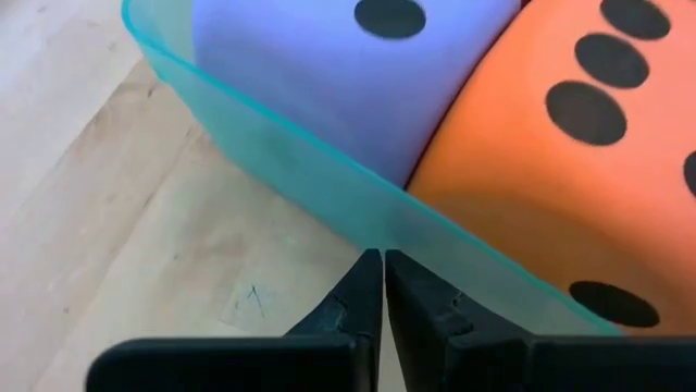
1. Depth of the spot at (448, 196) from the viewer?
The camera sees the spot at (448, 196) at a depth of 100 millimetres.
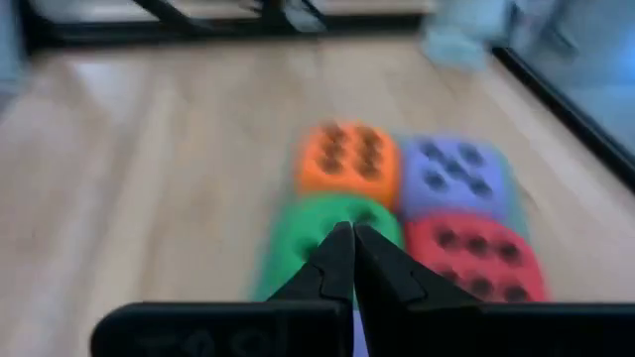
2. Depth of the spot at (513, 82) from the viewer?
The camera sees the spot at (513, 82) at a depth of 455 millimetres.
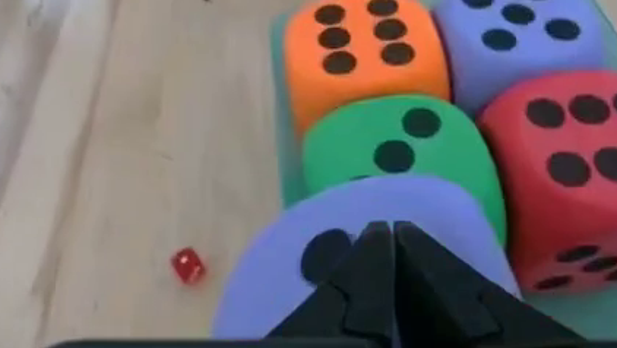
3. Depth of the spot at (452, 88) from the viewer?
The camera sees the spot at (452, 88) at a depth of 220 millimetres.
